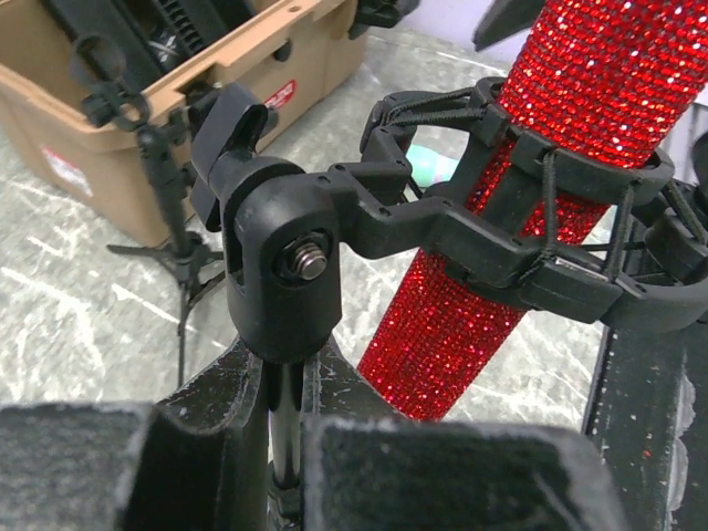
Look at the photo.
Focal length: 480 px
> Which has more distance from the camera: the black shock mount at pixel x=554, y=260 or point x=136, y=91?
Point x=136, y=91 lies farther out.
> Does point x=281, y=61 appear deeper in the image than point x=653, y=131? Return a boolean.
true
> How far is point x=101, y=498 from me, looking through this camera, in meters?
0.029 m, roughly.
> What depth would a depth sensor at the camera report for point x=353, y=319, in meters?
Approximately 0.452 m.
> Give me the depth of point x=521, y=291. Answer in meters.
Around 0.108 m.
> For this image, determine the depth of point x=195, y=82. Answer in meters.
That's 0.371 m.
